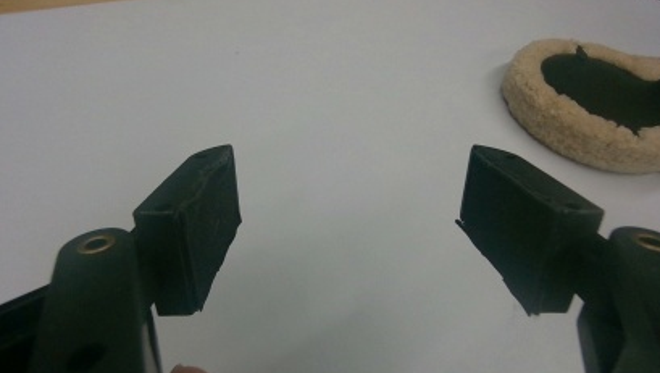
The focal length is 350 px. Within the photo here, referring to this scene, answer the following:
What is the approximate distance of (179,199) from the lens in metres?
0.08

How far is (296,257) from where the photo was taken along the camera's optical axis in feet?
0.56

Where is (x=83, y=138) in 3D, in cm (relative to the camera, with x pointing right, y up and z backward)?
(-14.3, 2.8, -20.1)

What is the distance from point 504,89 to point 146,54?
274mm

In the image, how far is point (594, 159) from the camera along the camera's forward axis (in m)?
0.23

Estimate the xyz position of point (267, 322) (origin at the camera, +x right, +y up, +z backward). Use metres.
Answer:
(-0.027, -0.058, -0.151)

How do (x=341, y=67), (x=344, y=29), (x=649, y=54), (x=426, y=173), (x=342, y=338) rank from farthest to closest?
(x=649, y=54) > (x=344, y=29) > (x=341, y=67) > (x=426, y=173) > (x=342, y=338)

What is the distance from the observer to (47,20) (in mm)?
269

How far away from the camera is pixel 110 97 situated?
0.23m

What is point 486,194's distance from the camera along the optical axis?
9.5 centimetres

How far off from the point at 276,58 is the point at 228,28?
0.06 m

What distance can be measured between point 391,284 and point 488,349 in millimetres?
50

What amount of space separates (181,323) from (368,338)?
0.261ft

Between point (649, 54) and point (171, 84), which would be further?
point (649, 54)

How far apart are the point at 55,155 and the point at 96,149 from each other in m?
0.02

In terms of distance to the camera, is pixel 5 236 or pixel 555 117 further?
pixel 555 117

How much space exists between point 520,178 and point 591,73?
25.6cm

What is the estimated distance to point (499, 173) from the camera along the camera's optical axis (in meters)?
0.09

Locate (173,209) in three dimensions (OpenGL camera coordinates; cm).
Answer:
(-3.3, -0.5, -7.3)

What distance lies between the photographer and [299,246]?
6.90 inches

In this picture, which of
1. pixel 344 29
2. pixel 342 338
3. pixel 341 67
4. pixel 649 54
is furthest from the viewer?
pixel 649 54

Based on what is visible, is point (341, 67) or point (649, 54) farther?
point (649, 54)

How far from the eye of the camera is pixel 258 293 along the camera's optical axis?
15.8cm
